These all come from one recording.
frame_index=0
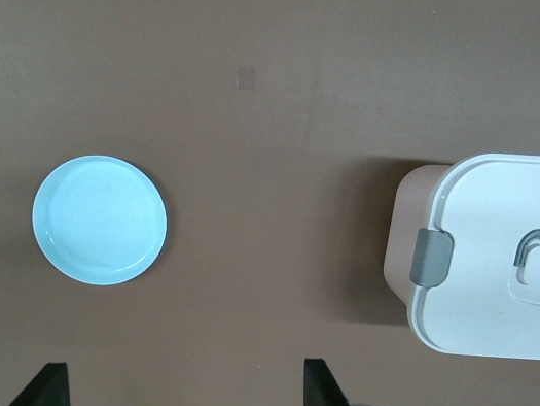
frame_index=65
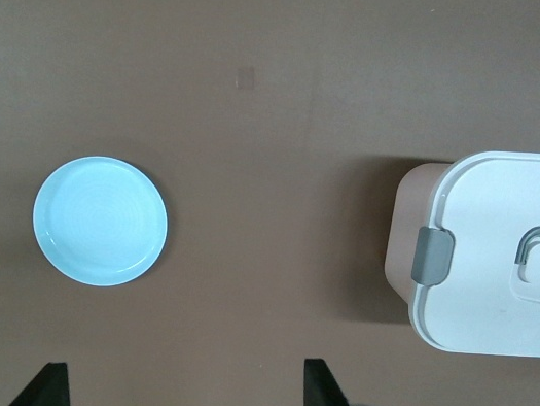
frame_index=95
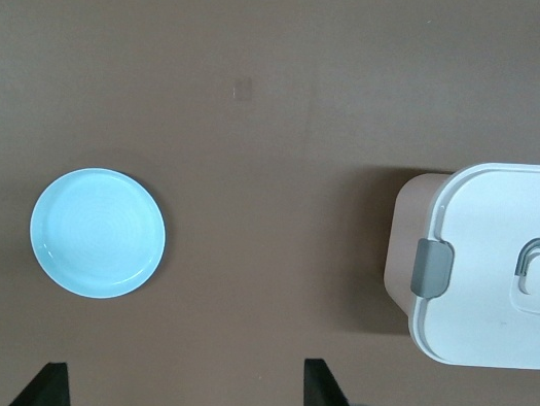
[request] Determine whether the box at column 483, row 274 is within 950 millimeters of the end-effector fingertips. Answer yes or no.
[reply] yes
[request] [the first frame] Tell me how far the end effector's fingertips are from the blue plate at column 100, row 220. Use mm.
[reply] 436 millimeters
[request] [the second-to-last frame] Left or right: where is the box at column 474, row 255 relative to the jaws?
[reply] right
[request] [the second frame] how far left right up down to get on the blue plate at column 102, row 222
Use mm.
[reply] left by 150 millimeters, then up by 20 millimeters
